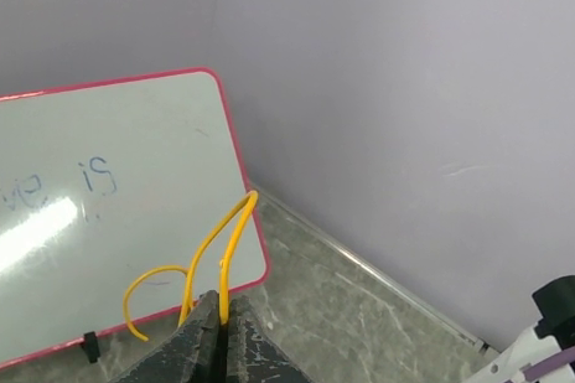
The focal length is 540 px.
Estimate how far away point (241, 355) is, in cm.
9.9
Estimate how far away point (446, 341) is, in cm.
77.3
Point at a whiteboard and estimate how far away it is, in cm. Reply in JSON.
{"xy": [56, 189], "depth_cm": 62.9}
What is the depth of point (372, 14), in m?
0.703
